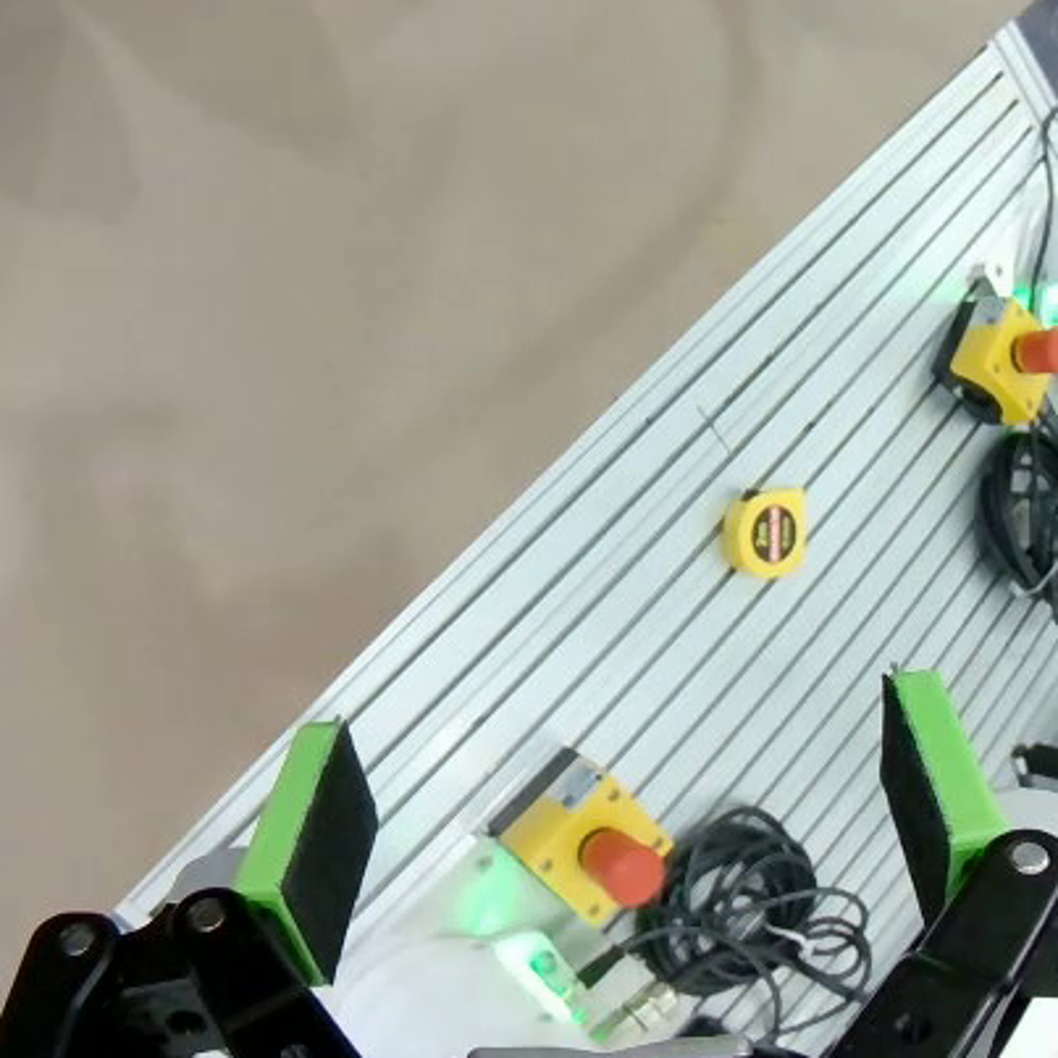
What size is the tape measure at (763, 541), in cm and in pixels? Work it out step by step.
Actual size ≈ 5.6 cm
Edges: (763, 492), (763, 576)
Size in the image = 576 - 492 = 84 px
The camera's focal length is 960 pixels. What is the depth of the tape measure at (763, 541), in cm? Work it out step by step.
Distance = focal length * actual size / size in the image = 960 * 5.6 / 84 = 64.0 cm
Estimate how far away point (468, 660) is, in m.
0.558
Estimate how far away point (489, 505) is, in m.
0.412
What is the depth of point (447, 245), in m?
0.400
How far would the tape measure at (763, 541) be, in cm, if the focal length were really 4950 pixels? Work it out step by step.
Distance = focal length * actual size / size in the image = 4950 * 5.6 / 84 = 330.0 cm
